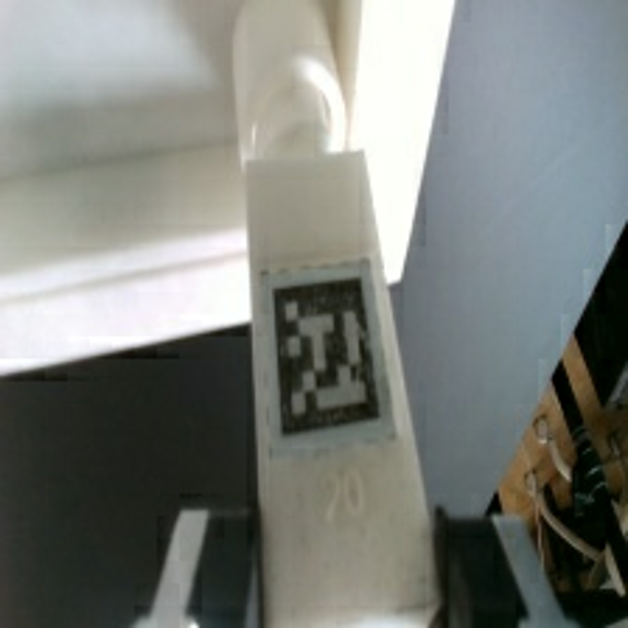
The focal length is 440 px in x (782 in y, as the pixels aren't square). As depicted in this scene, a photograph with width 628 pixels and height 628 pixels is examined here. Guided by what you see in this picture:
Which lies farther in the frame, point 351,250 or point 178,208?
point 178,208

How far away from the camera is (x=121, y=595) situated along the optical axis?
32.5 cm

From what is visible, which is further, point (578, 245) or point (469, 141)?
point (578, 245)

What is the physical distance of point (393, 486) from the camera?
0.078m

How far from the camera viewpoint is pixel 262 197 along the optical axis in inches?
3.74

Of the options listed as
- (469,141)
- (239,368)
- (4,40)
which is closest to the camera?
(4,40)

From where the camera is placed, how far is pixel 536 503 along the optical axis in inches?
92.14

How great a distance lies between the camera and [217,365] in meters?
0.227

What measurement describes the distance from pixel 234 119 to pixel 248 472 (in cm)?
15.6

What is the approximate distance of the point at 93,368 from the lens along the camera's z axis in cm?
20.9

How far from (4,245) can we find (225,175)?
0.232 ft

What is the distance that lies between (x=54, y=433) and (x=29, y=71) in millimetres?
124

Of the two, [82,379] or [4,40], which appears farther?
[82,379]

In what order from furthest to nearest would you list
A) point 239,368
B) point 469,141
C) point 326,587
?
point 239,368, point 469,141, point 326,587

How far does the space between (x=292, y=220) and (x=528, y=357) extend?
9.51 inches

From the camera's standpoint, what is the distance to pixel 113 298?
0.149 meters

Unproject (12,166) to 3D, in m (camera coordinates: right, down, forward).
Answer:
(-0.104, -0.027, 0.151)

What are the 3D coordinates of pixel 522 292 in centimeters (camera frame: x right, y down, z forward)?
(11.6, -0.5, 25.2)

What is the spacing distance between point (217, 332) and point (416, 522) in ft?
0.506

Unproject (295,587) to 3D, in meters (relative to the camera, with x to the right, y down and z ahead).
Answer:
(-0.004, 0.026, 0.073)

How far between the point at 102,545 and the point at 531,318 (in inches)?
11.01

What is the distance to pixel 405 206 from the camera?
0.524ft

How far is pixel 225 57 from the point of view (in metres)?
0.150
